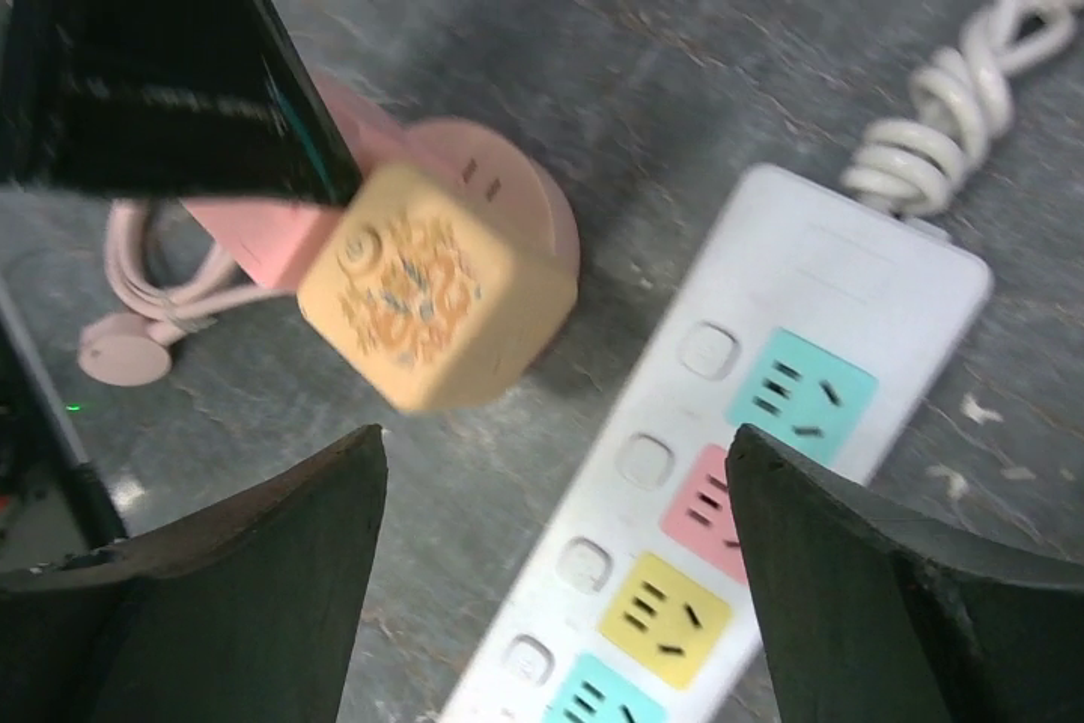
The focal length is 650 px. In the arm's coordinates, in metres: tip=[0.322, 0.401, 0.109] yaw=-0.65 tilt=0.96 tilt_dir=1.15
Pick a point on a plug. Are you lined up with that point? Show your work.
Plug: pixel (435, 297)
Going straight down, the gripper lands at: (624, 421)
Gap right in the image ~ -0.039 m
Gap up in the image ~ 0.035 m
Image right, in the arm's axes = (cos(yaw), sin(yaw)) = (cos(-0.65), sin(-0.65)) = (0.796, -0.605)
Image up, in the arm's axes = (-sin(yaw), cos(yaw)) = (0.605, 0.796)
Move = gap right * image right + gap up * image up = -0.039 * (0.796, -0.605) + 0.035 * (0.605, 0.796) = (-0.010, 0.051) m
New position = tip + move = (0.322, 0.401) + (-0.010, 0.051) = (0.312, 0.452) m
Length of the move = sqrt((-0.010)**2 + 0.051**2) = 0.052 m
Lined up (within 0.02 m)? 0.052 >= 0.02, so no
